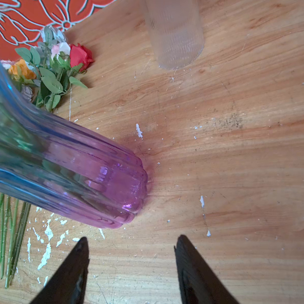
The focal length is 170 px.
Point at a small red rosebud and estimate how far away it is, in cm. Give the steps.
Location: (80, 55)
Edges: (70, 58), (92, 56)
Size in the image = sqrt((92 - 70)^2 + (58 - 56)^2) = 22 px
Actual size: about 5.0 cm
Distance from the camera = focal length * actual size / size in the image = 170 * 5.0 / 22 = 38.6 cm
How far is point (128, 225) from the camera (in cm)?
23.7
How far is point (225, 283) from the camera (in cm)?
17.2
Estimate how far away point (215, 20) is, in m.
0.300
